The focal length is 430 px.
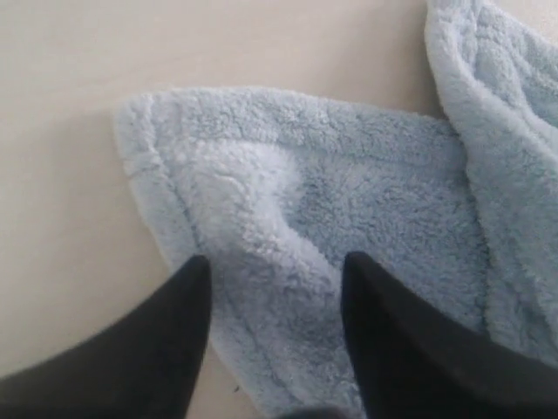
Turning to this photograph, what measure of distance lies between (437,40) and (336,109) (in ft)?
0.139

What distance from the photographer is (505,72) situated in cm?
15.3

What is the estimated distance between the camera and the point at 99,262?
129 millimetres

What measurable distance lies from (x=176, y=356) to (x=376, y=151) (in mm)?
98

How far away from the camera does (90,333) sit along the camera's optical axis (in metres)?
0.128

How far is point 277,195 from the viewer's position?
0.134 m

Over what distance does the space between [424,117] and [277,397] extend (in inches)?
4.16

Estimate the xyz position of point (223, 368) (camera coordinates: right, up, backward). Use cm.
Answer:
(-1.7, -5.6, -13.6)

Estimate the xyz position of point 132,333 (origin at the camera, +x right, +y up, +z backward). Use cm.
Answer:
(-2.5, -2.5, -7.4)

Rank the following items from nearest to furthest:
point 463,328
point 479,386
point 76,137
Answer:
1. point 479,386
2. point 463,328
3. point 76,137

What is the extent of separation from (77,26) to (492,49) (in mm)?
137

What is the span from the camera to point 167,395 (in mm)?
70

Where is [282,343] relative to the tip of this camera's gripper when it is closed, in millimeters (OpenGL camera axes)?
(0, -16, -15)

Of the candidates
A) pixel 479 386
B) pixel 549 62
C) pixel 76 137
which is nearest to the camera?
pixel 479 386

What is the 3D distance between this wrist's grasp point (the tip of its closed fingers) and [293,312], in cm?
1.6

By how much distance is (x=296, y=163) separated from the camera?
0.141 metres

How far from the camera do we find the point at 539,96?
16.4 cm

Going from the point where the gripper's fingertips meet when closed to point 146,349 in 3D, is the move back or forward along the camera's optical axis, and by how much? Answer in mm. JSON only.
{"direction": "back", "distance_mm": 51}

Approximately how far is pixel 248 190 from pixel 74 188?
51mm

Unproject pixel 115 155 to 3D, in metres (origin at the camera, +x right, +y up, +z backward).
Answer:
(-0.049, 0.010, -0.130)

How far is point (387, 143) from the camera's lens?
149 millimetres

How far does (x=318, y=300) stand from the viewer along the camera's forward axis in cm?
13.4

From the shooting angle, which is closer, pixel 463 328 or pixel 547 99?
pixel 463 328

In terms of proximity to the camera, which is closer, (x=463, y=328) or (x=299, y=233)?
(x=463, y=328)

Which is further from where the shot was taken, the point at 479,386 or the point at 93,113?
the point at 93,113

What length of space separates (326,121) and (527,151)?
0.208 ft

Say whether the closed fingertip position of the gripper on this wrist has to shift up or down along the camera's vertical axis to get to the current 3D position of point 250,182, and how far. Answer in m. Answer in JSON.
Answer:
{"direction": "up", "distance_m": 0.034}
